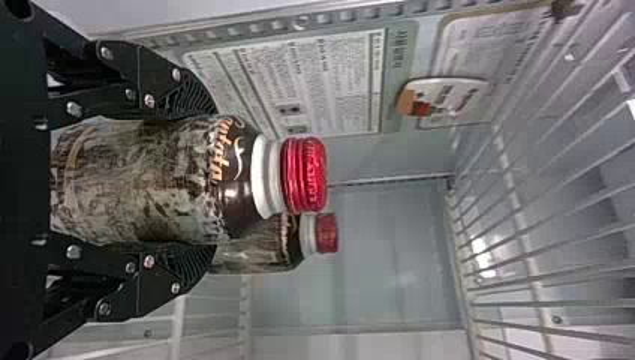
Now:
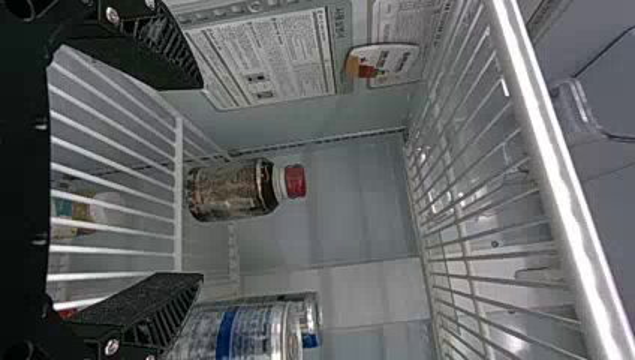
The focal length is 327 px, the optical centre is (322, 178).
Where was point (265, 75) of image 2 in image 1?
[301, 107]
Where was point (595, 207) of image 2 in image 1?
out of view
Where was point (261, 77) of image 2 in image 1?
[295, 109]
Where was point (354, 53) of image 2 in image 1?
[410, 86]
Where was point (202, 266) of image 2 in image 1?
[206, 324]
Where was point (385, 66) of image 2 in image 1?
[444, 104]
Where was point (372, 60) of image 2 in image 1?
[430, 96]
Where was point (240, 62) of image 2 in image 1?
[274, 90]
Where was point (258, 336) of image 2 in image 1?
out of view
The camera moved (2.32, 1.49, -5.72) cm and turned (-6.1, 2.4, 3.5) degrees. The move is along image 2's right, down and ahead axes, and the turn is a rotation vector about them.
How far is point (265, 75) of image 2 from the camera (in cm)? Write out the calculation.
In image 1: (301, 107)
Lens distortion: small
With the camera's turn undone = (301, 107) rotated by (6.1, -2.4, -3.5) degrees = (281, 71)
Shift in x = 281 - 265 = 16 px
Pixels from centre = 281 - 322 = -41 px
Depth = (focal length × move right - pixels from centre × move ahead) / shift = (327 × 2.32 - (-41) × (-5.72)) / 16 = (758.64 - 234.52) / 16 = 524.12 / 16 = 32.8 cm
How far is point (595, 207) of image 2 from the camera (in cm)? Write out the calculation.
In image 1: out of view, so can't triangulate
Estimated depth ≈ 38.5 cm
